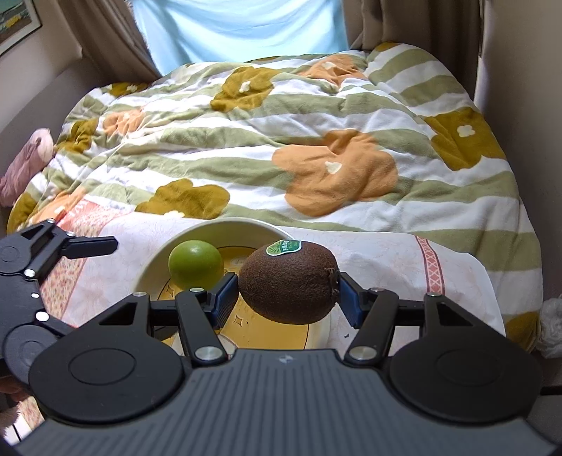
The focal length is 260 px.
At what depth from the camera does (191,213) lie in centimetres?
59.2

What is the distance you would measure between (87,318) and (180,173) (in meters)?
0.507

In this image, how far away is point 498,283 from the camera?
32.3cm

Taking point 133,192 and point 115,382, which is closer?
point 115,382

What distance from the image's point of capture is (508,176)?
392 mm

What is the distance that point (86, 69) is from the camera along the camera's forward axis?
3.582 ft

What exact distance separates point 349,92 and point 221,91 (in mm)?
467

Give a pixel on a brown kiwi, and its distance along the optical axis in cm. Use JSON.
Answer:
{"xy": [290, 282], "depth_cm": 12.0}

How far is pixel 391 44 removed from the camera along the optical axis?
2.501 ft

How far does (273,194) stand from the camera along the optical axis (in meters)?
0.556

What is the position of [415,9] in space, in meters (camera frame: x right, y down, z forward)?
(0.493, -0.776, 0.659)

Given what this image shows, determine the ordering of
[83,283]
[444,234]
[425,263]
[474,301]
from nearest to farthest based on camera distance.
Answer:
[474,301] < [425,263] < [83,283] < [444,234]

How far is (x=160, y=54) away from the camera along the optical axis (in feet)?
4.171

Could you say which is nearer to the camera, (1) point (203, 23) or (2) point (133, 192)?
(2) point (133, 192)

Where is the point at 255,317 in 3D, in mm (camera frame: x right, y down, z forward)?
(-26, 93, 225)

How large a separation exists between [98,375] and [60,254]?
17.8 cm

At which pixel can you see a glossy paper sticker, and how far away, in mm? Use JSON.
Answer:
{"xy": [283, 246], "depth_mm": 134}

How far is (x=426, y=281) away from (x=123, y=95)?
1566 millimetres

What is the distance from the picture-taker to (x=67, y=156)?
0.824 metres
